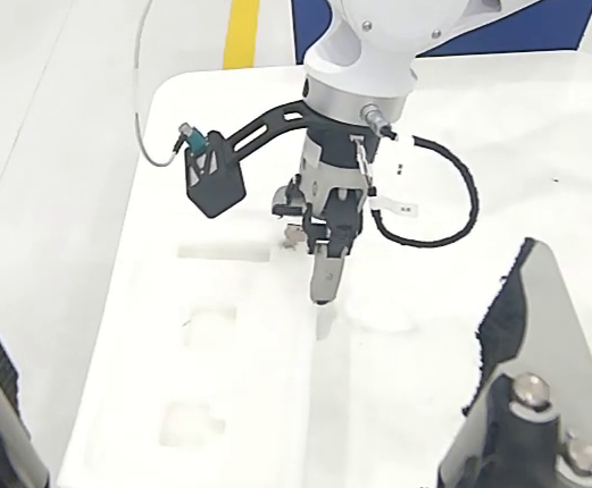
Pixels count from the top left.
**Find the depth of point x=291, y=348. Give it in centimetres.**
48.9

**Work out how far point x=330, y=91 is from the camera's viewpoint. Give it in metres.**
0.368

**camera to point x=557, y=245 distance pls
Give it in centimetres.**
57.4

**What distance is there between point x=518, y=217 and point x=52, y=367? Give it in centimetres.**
100.3

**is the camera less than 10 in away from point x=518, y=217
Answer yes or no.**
No

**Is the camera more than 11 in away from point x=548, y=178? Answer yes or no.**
Yes

